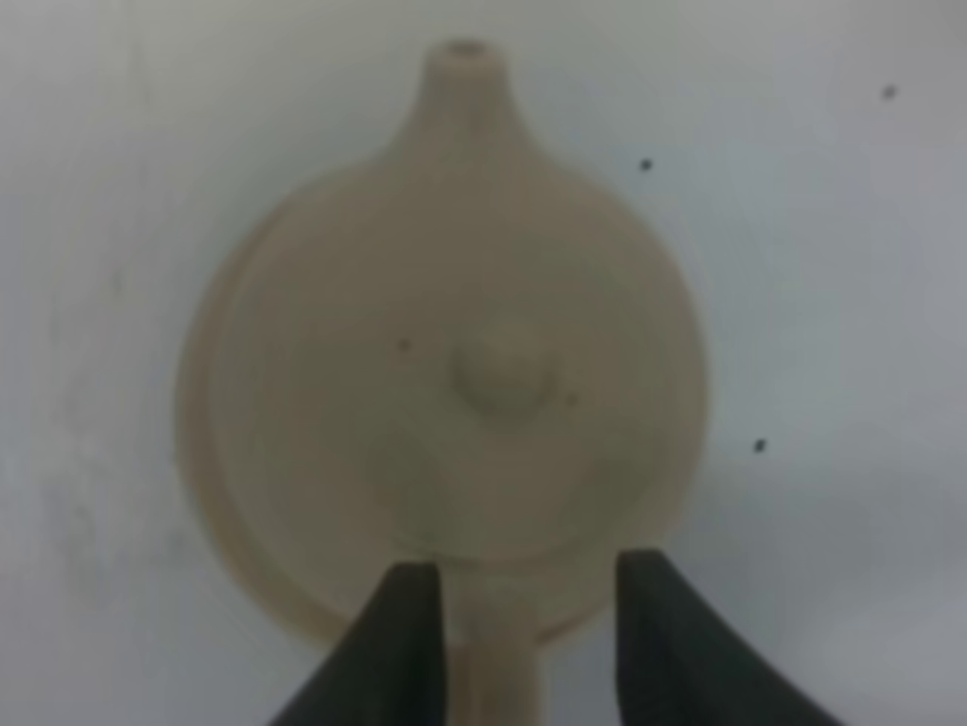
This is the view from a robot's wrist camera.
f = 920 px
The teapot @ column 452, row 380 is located 9 cm from the end effector's fingertips.
